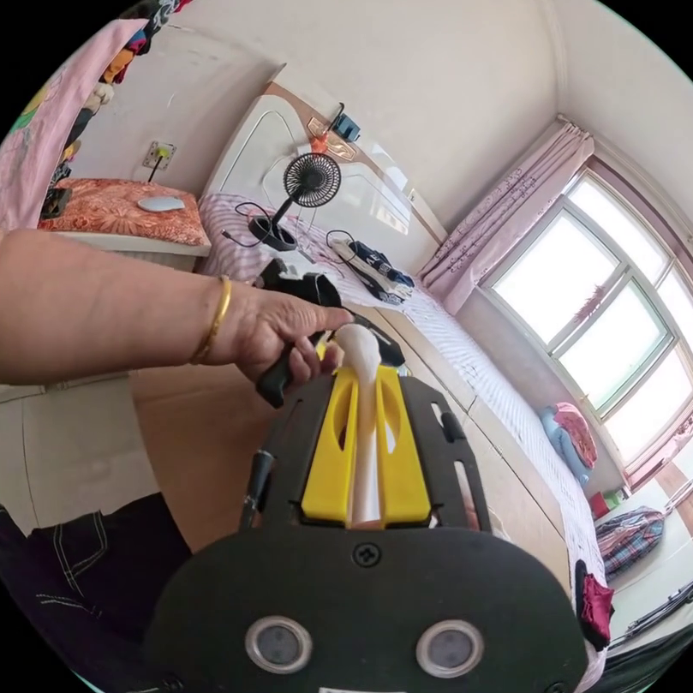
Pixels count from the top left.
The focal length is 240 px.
depth at the surface at <448, 278> - 267 centimetres.
depth at the surface at <558, 396> - 205 centimetres.
depth at the surface at <427, 363> - 98 centimetres.
depth at the surface at <440, 334> - 164 centimetres.
